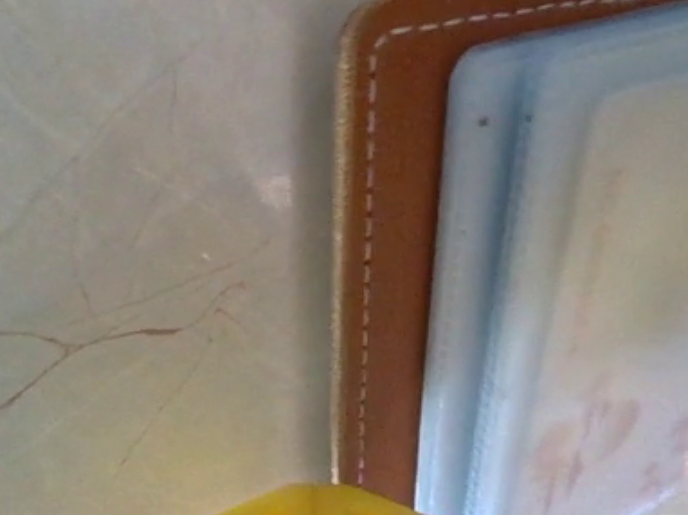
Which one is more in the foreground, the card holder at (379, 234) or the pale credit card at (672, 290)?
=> card holder
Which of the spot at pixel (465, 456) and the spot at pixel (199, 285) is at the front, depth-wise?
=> spot at pixel (199, 285)
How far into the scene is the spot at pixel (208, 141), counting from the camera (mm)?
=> 70
